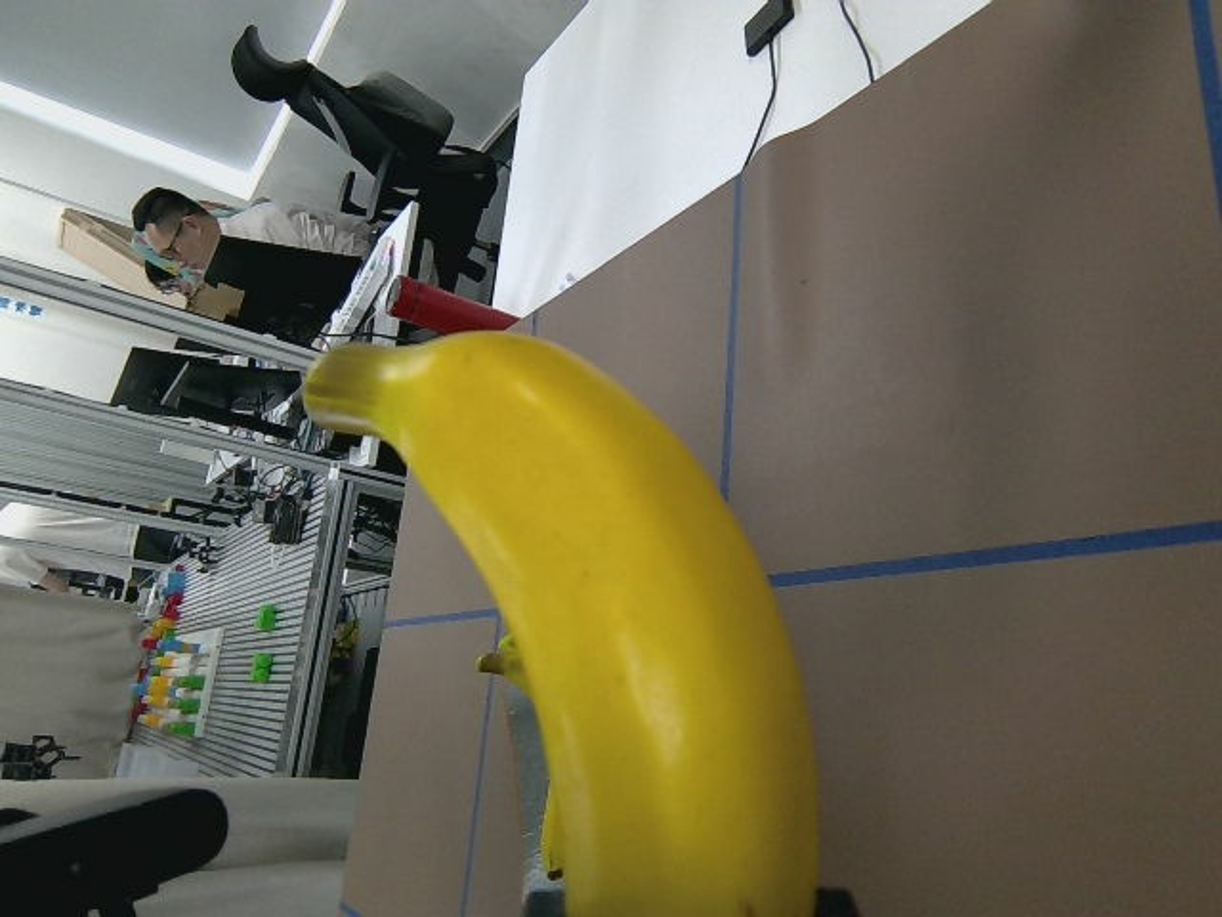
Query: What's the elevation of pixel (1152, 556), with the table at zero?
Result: 0.0 cm.
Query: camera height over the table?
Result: 47.8 cm.
